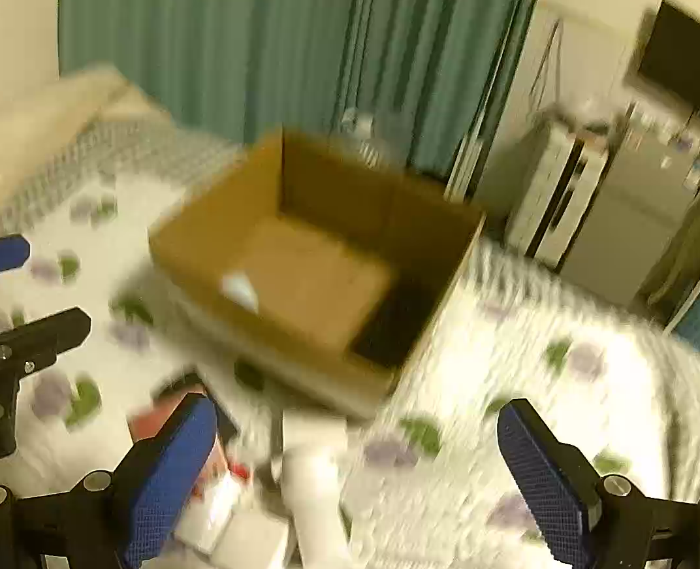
**Question:** How far away from the viewer does the surface at 457,380 sit?
A) 4 inches
B) 13 inches
C) 7 inches
D) 26 inches
**Answer:** B

**Question:** Looking at this photo, is the surface at 375,409 or the surface at 535,405 farther from where the picture was taken?
A) the surface at 375,409
B) the surface at 535,405
**Answer:** B

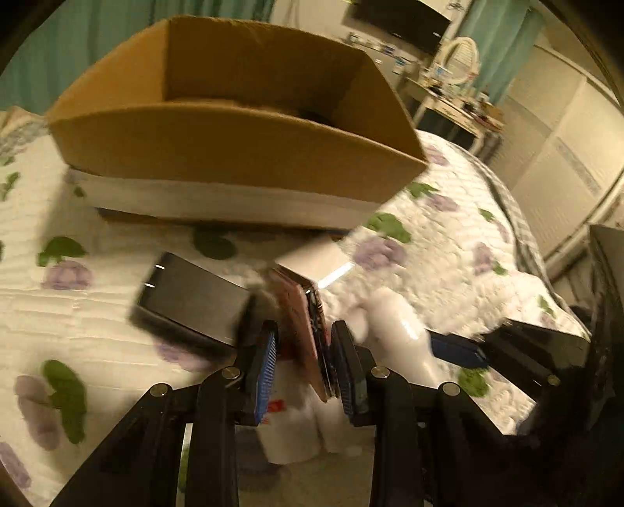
**Question:** How far away from the viewer does the surface at 189,328 sit?
A) 2 inches
B) 3 inches
C) 4 inches
D) 7 inches
**Answer:** C

**Question:** Looking at this photo, is the surface at 274,467 or the surface at 353,260 farther from where the picture was taken?
A) the surface at 274,467
B) the surface at 353,260
**Answer:** B

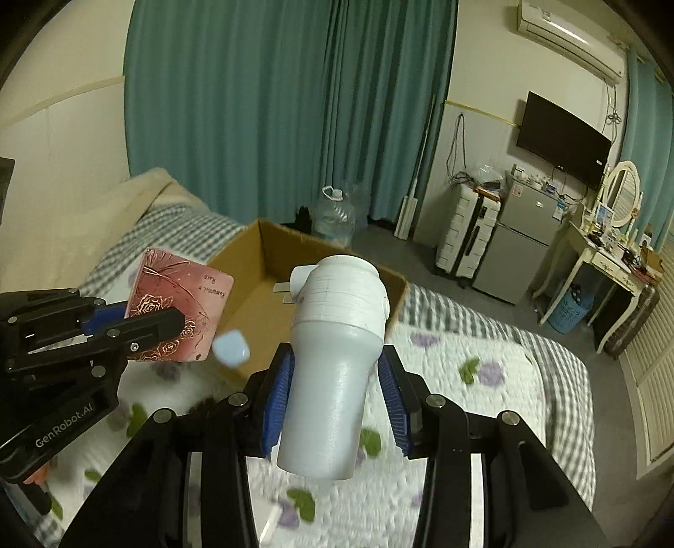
**Question:** How far away from the viewer does the surface at 212,195 sit?
A) 126 inches
B) 206 inches
C) 47 inches
D) 77 inches
**Answer:** C

**Question:** Looking at this photo, is the surface at 288,389 or the surface at 370,87 farther from where the picture was taken?
A) the surface at 288,389
B) the surface at 370,87
**Answer:** B

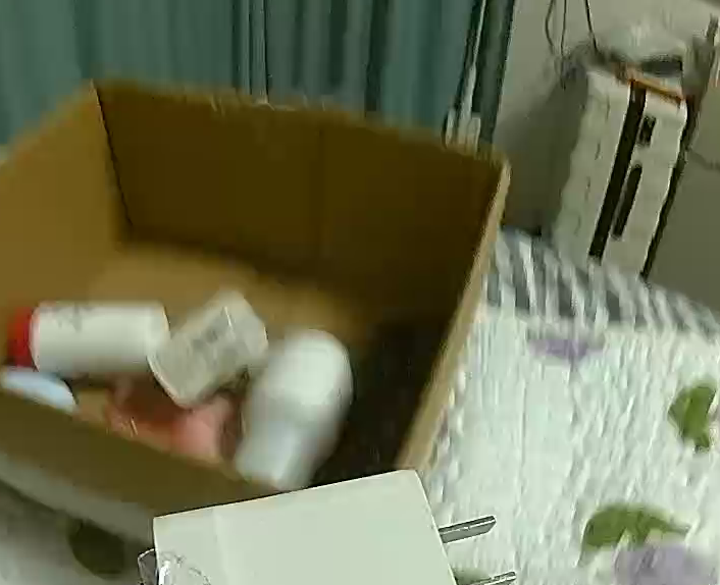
**Question:** How far away from the viewer does the surface at 86,501 sit?
A) 8 inches
B) 15 inches
**Answer:** A

**Question:** Looking at this photo, is the surface at 308,89 or the surface at 530,56 farther from where the picture was taken?
A) the surface at 530,56
B) the surface at 308,89
**Answer:** B

